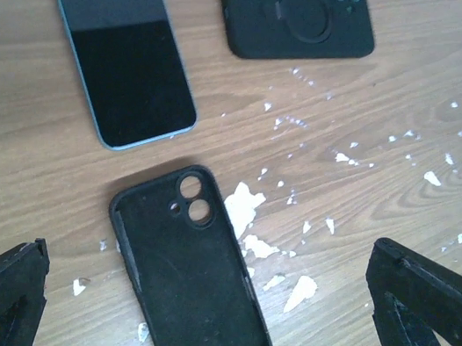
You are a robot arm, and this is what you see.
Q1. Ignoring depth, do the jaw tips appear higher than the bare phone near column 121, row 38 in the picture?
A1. No.

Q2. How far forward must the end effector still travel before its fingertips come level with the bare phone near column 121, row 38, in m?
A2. The fingertips would come level with the bare phone near column 121, row 38 after a forward move of 0.171 meters.

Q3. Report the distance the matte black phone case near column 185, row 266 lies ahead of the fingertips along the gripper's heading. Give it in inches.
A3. Depth-wise, along the approach, the matte black phone case near column 185, row 266 lies in front of the fingers by 4.1 inches.

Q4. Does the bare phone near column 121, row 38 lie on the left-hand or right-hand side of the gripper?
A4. To center on the bare phone near column 121, row 38, the arm must translate left.

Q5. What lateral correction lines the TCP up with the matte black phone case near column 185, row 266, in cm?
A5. To line the gripper up with the matte black phone case near column 185, row 266, it needs to move 1.3 centimeters left.

